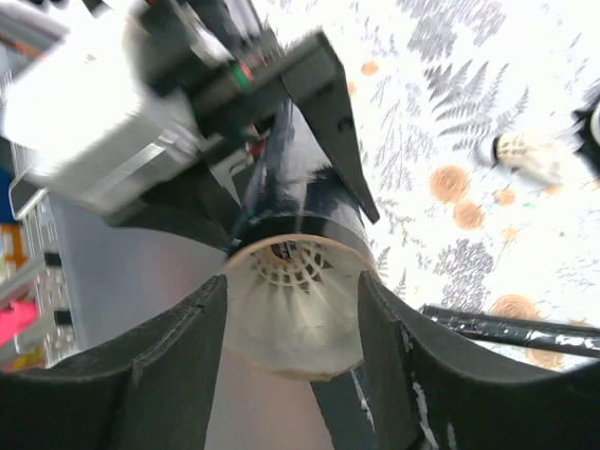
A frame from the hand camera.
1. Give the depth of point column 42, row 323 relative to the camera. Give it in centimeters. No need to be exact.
68 centimetres
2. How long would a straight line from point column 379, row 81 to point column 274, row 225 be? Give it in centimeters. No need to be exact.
39 centimetres
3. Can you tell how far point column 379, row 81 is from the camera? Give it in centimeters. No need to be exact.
50 centimetres
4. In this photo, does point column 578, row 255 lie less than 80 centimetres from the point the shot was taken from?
yes
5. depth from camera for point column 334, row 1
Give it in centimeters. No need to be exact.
55 centimetres
